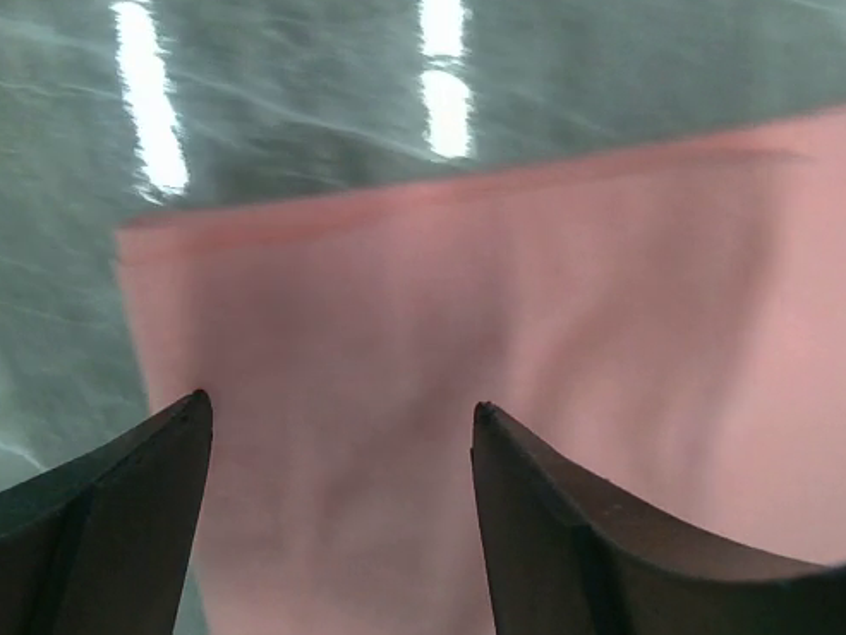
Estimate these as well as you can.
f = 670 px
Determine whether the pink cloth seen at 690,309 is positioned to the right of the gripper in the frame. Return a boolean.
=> true
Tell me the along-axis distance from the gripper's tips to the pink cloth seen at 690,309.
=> Projected onto the approach axis, the distance from the fingertips to the pink cloth seen at 690,309 comes to 26 millimeters.
